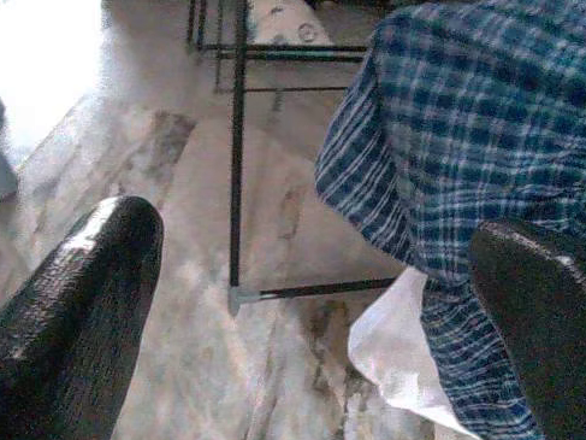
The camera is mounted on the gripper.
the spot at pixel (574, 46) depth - 9 in
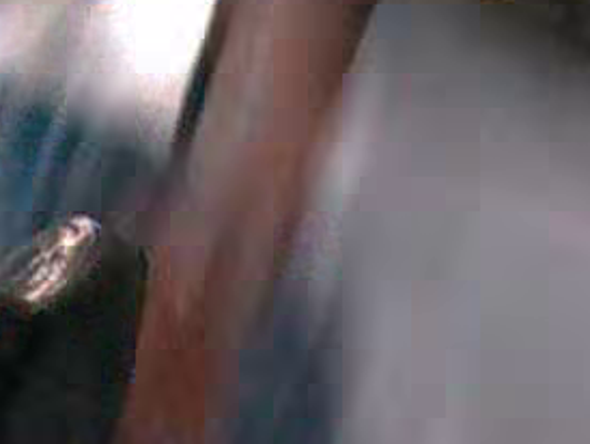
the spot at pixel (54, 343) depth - 3 in
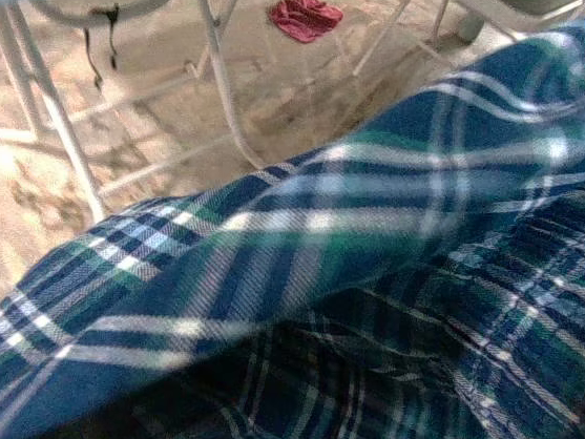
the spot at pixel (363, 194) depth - 3 in
